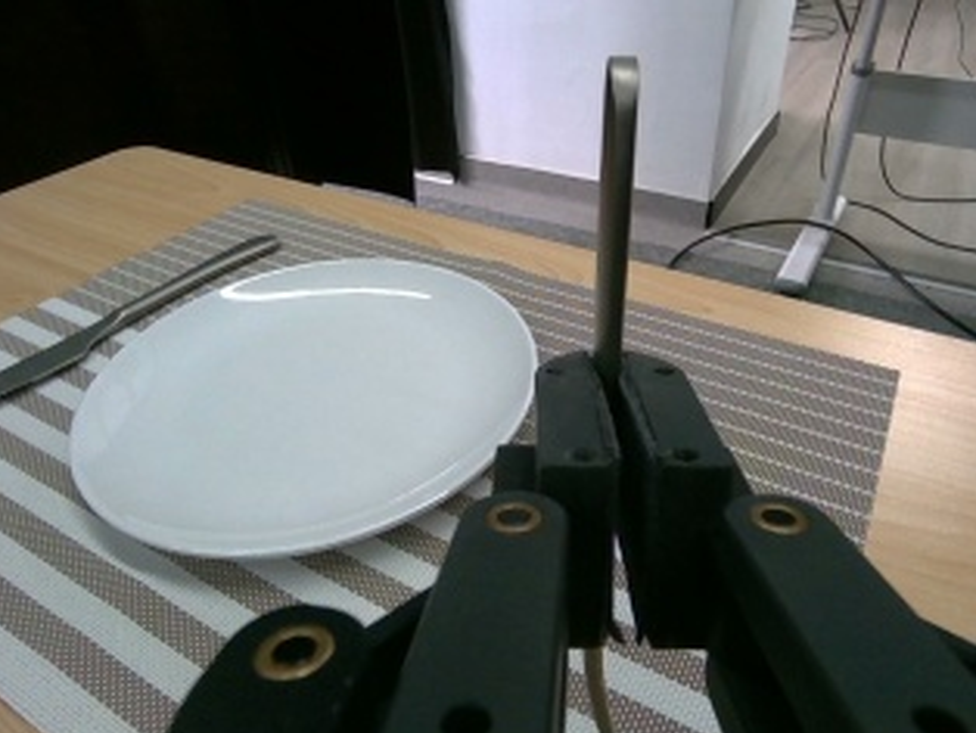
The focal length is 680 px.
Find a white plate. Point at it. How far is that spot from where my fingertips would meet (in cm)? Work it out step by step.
Where the fingertips would meet: pixel (599, 411), depth ≈ 11.2 cm
White plate: pixel (303, 411), depth ≈ 30.7 cm
Ahead = object depth - fingertip depth = 30.7 - 11.2 = 19.5 cm
Right of the fingertips ≈ -11.9 cm
Down from the fingertips ≈ 1.2 cm
Straight-line distance = sqrt(ahead^2 + right^2 + down^2) = sqrt(19.5^2 + (-11.9)^2 + 1.2^2) = 22.9 cm
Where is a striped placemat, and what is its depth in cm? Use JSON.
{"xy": [88, 619], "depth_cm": 23.2}
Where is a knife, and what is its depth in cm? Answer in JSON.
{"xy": [54, 358], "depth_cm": 34.2}
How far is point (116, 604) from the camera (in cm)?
23.6
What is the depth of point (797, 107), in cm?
243.8
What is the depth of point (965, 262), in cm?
158.0
